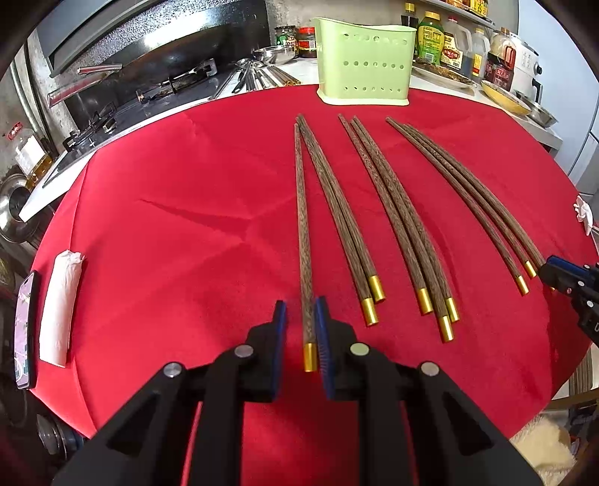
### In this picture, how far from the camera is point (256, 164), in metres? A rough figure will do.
Roughly 0.21 m from the viewpoint.

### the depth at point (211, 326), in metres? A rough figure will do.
It's about 0.13 m away.

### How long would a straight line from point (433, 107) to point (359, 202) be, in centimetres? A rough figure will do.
Close to 29 cm.

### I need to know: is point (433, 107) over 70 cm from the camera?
no

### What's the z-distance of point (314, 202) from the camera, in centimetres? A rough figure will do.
It's 18 cm away.

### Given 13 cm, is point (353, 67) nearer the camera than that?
no

